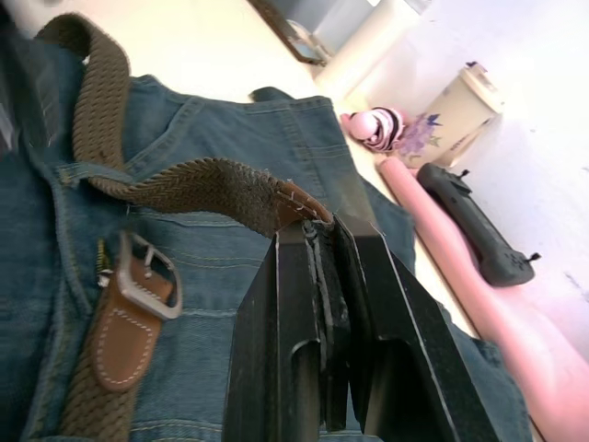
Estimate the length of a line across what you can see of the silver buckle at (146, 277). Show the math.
Real size ≈ 3.9 cm
Edge pixels: (119, 257), (181, 303)
Size in the image = √((181 - 119)² + (303 - 257)²) = 77 px
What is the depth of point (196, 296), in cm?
20.9
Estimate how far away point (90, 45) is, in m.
0.23
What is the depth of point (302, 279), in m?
0.07
